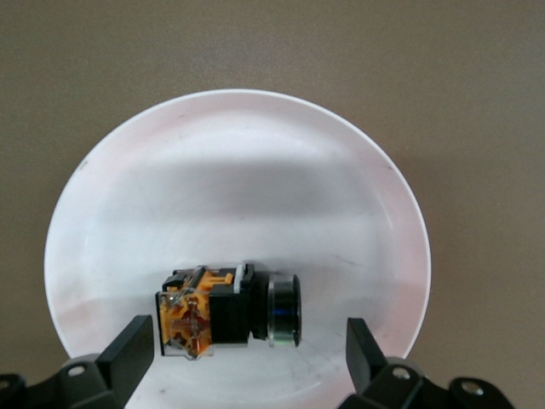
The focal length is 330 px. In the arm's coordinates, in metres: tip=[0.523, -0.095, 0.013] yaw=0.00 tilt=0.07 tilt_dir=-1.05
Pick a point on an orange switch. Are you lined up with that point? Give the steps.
Orange switch: at (225, 312)
Where the gripper would land: (252, 326)
Error right in the picture ≈ -0.012 m
Error up in the picture ≈ 0.014 m
Picture right, in the arm's axes = (cos(yaw), sin(yaw)) = (cos(0.00), sin(0.00)) = (1.000, 0.000)
Picture up, in the arm's axes = (-sin(yaw), cos(yaw)) = (0.000, 1.000)
Move = error right · picture right + error up · picture up = -0.012 · (1.000, 0.000) + 0.014 · (0.000, 1.000) = (-0.012, 0.014) m
Target = tip + move = (0.523, -0.095) + (-0.012, 0.014) = (0.511, -0.081) m
Length of the move = √((-0.012)² + 0.014²) = 0.018 m
Lined up (within 0.02 m)? 0.018 < 0.02, so yes
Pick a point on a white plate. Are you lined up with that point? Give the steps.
White plate: at (238, 170)
Where the gripper would land: (252, 326)
Error right in the picture ≈ -0.006 m
Error up in the picture ≈ 0.076 m
Picture right, in the arm's axes = (cos(yaw), sin(yaw)) = (cos(0.00), sin(0.00)) = (1.000, 0.000)
Picture up, in the arm's axes = (-sin(yaw), cos(yaw)) = (0.000, 1.000)
Move = error right · picture right + error up · picture up = -0.006 · (1.000, 0.000) + 0.076 · (0.000, 1.000) = (-0.006, 0.076) m
Target = tip + move = (0.523, -0.095) + (-0.006, 0.076) = (0.517, -0.019) m
Length of the move = √((-0.006)² + 0.076²) = 0.076 m
Lined up (within 0.02 m)? 0.076 ≥ 0.02, so no
